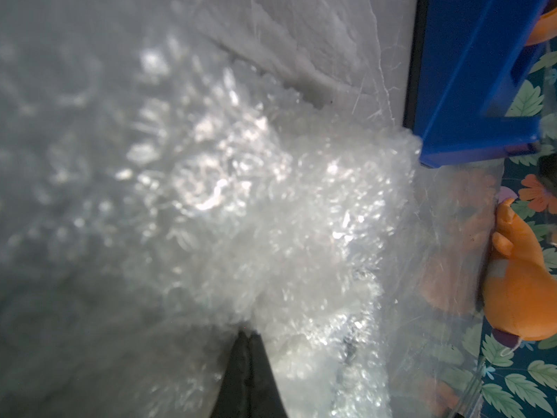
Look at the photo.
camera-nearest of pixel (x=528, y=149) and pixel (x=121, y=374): pixel (x=121, y=374)
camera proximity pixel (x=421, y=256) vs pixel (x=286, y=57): pixel (x=286, y=57)
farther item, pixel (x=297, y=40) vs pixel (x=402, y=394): pixel (x=402, y=394)
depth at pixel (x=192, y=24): 74 mm
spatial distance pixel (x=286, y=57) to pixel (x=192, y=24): 42 mm
